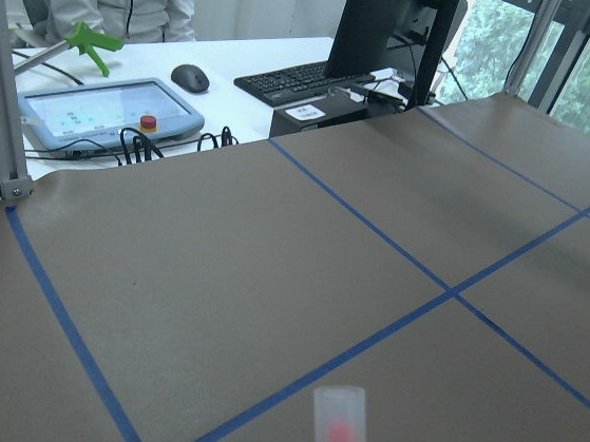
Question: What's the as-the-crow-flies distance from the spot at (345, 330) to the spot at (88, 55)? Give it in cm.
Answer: 101.7 centimetres.

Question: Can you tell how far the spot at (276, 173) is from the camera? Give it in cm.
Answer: 74.4 centimetres.

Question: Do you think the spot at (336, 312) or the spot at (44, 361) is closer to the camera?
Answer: The spot at (44, 361).

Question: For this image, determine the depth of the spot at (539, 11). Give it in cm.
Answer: 114.7 centimetres.

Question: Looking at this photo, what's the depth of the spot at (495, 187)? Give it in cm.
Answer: 85.2 centimetres.

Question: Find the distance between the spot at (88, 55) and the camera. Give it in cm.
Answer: 119.7 centimetres.

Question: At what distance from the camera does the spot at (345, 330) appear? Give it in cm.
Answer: 51.8 centimetres.

